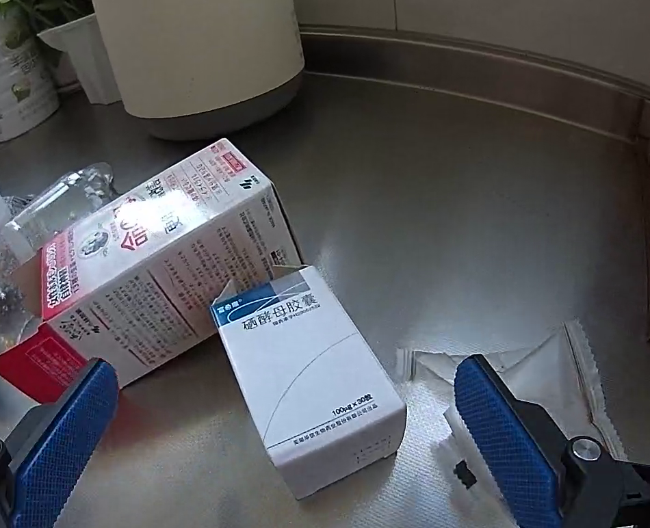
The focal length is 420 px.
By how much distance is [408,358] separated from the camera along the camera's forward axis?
186 mm

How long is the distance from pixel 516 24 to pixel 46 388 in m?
0.442

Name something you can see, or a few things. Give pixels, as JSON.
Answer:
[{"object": "clear plastic bag", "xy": [544, 377]}]

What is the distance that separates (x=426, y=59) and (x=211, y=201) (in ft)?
1.009

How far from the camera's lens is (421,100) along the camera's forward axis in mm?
373

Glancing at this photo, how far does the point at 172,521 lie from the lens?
0.138 meters

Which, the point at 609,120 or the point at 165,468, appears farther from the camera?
the point at 609,120

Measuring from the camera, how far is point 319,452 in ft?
0.387

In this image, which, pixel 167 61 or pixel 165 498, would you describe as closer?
pixel 165 498

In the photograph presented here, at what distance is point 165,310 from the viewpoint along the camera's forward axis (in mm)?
165

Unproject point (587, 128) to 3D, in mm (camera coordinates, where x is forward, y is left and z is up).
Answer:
(322, -247, 121)

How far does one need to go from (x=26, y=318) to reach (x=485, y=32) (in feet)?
1.418

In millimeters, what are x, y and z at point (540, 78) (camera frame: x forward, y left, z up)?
(320, -201, 164)

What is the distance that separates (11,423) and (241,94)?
11.23 inches

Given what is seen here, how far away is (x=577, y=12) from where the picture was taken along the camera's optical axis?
0.272m

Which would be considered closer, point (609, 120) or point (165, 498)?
point (165, 498)

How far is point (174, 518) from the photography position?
13.9cm

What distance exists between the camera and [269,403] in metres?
0.128
